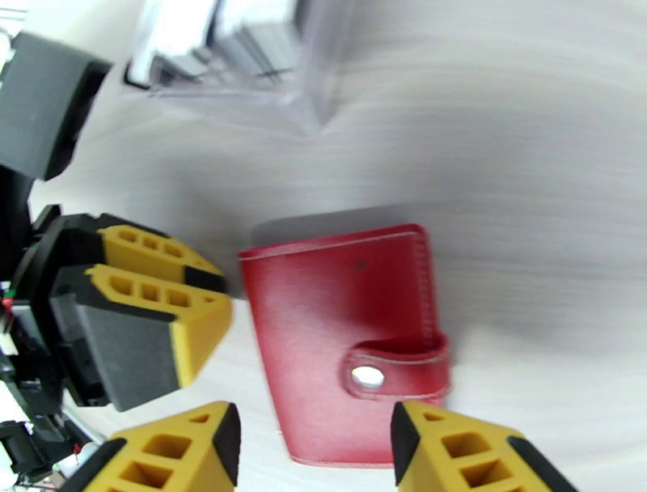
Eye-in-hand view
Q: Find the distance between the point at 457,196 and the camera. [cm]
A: 11.4 centimeters.
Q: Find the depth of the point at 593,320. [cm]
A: 9.7 centimeters.
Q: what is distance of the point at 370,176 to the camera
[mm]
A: 125 millimeters.
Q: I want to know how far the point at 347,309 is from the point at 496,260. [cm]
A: 5.7 centimeters.
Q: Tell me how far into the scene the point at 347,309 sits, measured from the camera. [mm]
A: 118 millimeters.
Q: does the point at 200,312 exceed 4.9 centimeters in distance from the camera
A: Yes.
